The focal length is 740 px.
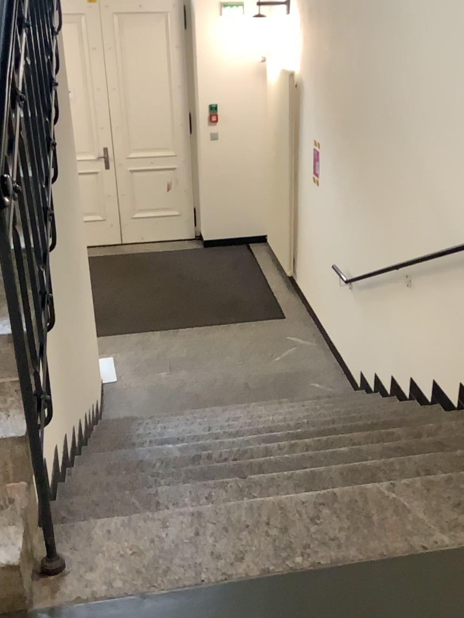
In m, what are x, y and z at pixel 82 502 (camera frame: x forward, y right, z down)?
(2.41, -0.47, 0.61)

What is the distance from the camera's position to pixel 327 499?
2.20 metres

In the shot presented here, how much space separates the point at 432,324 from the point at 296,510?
216cm

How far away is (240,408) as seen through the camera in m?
4.40

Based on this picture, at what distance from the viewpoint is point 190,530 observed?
83.2 inches

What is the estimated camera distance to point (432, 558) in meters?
1.98

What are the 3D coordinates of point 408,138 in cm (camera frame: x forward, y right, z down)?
(408, 99, -95)

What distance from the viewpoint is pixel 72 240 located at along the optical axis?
4.06m

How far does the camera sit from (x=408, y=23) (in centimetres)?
392

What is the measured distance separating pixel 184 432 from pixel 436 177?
1.84 meters

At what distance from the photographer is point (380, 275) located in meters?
4.74

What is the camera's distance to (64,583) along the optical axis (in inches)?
76.1

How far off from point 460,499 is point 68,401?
6.32 ft

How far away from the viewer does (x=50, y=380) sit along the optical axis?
3.51 meters

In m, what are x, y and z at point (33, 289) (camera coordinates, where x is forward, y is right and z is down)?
(1.64, -0.43, -0.04)

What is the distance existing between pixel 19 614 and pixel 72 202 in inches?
106
